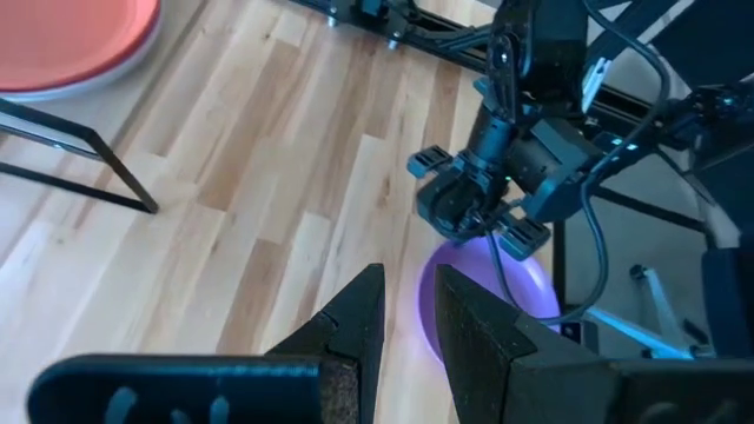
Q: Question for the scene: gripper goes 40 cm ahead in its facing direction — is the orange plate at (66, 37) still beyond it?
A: no
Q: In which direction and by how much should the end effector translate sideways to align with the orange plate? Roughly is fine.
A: left 26 cm
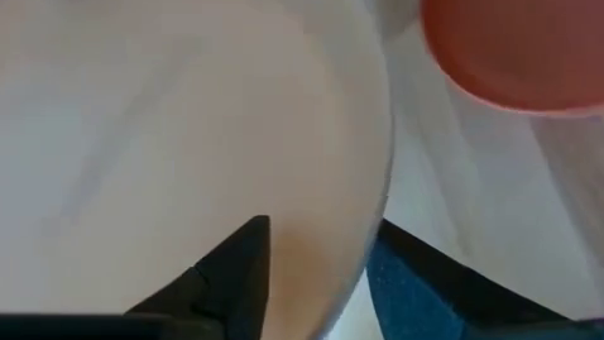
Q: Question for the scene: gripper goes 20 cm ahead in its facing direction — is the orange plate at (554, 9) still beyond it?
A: no
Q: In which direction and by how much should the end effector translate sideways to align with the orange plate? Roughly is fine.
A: right 15 cm
